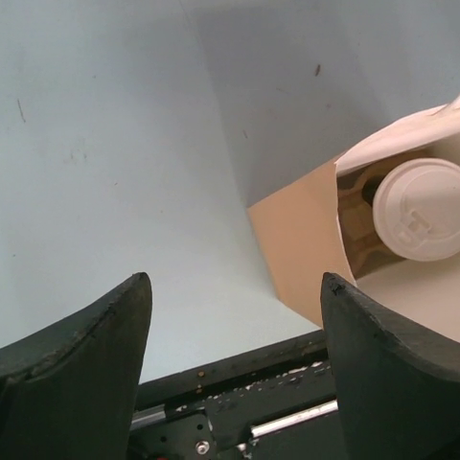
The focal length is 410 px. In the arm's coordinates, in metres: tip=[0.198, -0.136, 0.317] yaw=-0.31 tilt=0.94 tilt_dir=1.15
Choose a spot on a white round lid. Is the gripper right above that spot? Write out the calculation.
White round lid: at (427, 200)
Where the gripper would land: (196, 261)
Offset right in the image: about 0.190 m
Offset up in the image: about 0.052 m
Image right, in the arm's axes = (cos(yaw), sin(yaw)) = (cos(-0.31), sin(-0.31)) = (0.952, -0.305)
Image up, in the arm's axes = (-sin(yaw), cos(yaw)) = (0.305, 0.952)
Move = offset right * image right + offset up * image up = 0.190 * (0.952, -0.305) + 0.052 * (0.305, 0.952) = (0.197, -0.008) m
New position = tip + move = (0.198, -0.136) + (0.197, -0.008) = (0.395, -0.144) m
Distance to move = sqrt(0.197^2 + (-0.008)^2) = 0.197 m
Lined up (within 0.02 m)? 0.197 >= 0.02, so no
